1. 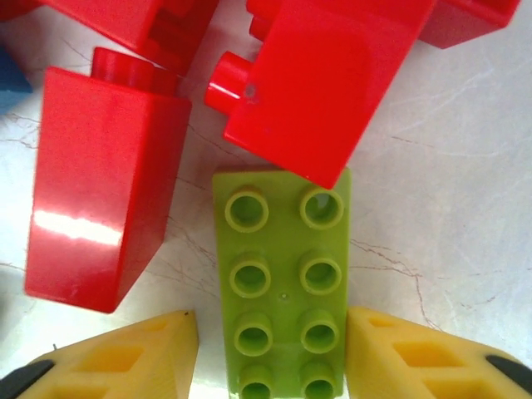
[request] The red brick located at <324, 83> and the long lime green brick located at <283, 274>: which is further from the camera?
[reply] long lime green brick
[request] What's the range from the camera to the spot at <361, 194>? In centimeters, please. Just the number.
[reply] 8.2
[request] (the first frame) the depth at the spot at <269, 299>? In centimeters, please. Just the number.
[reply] 7.8
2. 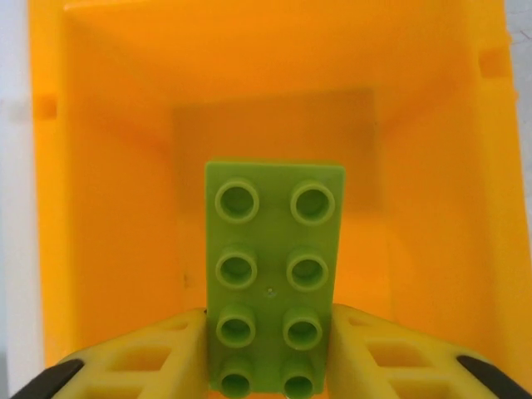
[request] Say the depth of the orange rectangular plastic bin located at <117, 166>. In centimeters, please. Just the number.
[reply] 10.7
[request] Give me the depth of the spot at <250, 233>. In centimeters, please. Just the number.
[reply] 7.4
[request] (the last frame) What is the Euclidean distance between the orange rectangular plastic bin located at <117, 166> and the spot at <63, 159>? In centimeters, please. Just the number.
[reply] 2.3
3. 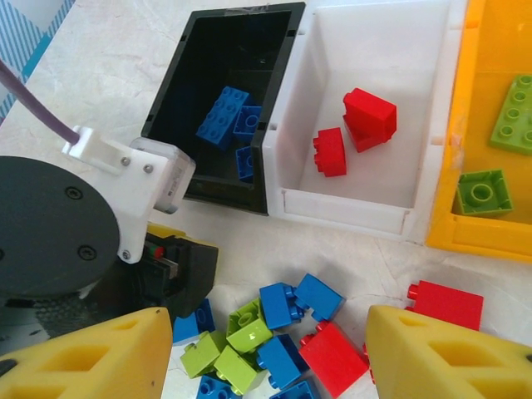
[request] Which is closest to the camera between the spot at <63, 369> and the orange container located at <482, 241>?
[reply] spot at <63, 369>
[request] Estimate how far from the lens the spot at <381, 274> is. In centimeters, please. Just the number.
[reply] 26.0
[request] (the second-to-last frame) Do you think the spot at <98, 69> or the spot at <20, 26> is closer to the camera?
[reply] spot at <98, 69>
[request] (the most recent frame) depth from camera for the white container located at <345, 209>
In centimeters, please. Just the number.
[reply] 24.4
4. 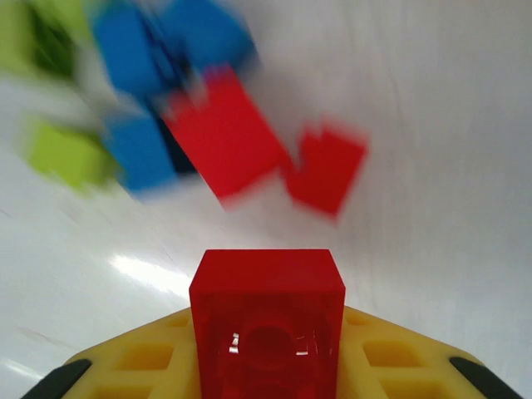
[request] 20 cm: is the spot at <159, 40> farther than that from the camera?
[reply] no
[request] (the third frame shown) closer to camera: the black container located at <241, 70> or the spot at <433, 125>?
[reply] spot at <433, 125>
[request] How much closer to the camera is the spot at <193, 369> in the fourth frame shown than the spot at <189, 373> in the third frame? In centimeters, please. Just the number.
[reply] 19.3
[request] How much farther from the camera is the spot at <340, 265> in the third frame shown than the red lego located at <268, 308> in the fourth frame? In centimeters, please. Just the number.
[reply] 21.0
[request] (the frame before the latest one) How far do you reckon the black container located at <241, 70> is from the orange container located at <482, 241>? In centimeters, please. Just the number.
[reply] 29.6
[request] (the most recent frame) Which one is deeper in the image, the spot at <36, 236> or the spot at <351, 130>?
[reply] spot at <36, 236>
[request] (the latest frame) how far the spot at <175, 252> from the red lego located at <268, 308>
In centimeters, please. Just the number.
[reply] 10.7
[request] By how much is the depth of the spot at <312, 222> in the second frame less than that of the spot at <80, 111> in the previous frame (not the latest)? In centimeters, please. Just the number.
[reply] 39.4
